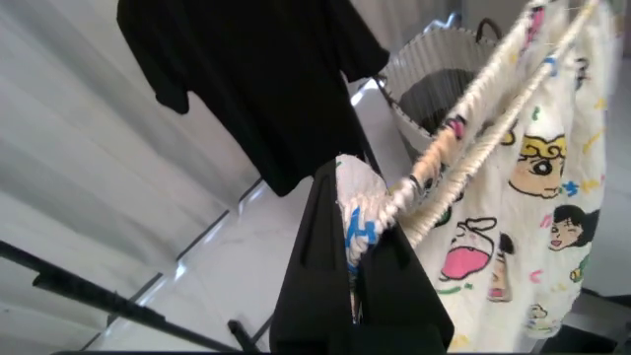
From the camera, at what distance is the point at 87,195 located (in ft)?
3.848

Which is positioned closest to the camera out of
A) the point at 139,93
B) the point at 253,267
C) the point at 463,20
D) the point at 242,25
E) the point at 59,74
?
the point at 242,25

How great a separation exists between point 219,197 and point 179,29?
96.2 centimetres

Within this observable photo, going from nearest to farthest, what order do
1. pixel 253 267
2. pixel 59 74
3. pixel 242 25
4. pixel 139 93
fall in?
pixel 242 25 → pixel 59 74 → pixel 139 93 → pixel 253 267

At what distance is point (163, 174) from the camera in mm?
1331

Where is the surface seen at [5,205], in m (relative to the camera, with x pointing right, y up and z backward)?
(-0.980, -0.076, -0.997)

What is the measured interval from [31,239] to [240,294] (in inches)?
29.78

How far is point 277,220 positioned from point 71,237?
2.549 ft

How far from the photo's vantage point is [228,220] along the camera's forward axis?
1541mm

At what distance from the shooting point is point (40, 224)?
3.549ft

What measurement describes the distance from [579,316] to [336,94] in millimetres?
634

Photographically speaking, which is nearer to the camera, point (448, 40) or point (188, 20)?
point (188, 20)

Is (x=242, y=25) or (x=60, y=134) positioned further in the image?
(x=60, y=134)

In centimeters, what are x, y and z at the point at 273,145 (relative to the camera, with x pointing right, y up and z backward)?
(-10.6, 9.3, -83.3)

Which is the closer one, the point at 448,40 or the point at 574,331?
the point at 574,331

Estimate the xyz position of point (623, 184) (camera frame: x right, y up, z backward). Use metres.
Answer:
(0.907, -0.010, -0.928)

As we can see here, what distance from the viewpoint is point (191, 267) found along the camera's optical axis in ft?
4.769

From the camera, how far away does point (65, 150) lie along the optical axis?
106.8 cm

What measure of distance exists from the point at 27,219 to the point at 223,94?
2.911 feet

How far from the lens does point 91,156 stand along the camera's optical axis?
1.126 metres

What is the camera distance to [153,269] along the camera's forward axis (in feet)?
4.640

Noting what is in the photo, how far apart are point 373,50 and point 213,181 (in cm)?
106.5

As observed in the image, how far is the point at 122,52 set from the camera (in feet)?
3.401
